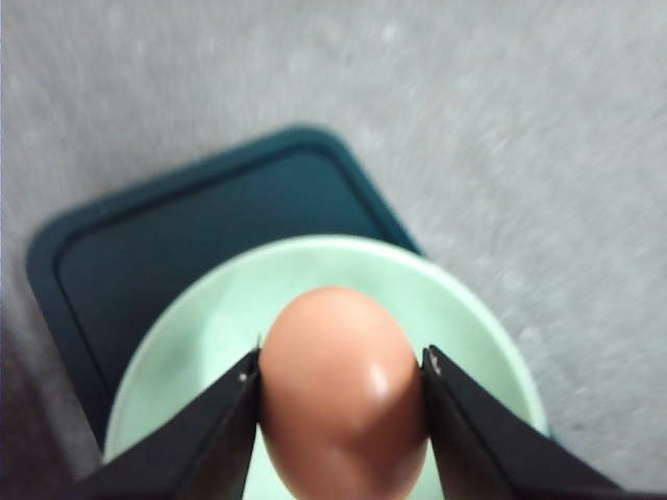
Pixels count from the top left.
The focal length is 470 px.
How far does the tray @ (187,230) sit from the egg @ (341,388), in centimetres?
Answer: 15.6 centimetres
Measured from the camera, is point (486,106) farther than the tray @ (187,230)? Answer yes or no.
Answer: yes
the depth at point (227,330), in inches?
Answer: 7.2 inches
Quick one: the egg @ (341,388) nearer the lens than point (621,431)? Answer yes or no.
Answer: yes
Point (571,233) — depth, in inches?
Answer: 10.8 inches
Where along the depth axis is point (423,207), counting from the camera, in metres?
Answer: 0.265 metres
